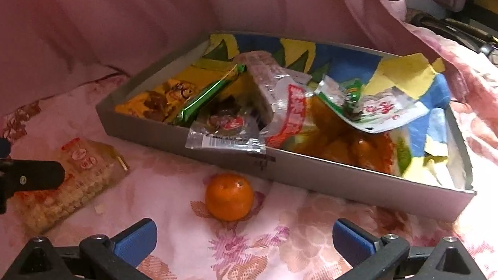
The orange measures 4 centimeters across.
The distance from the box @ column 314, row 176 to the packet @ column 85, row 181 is 18 centimeters.
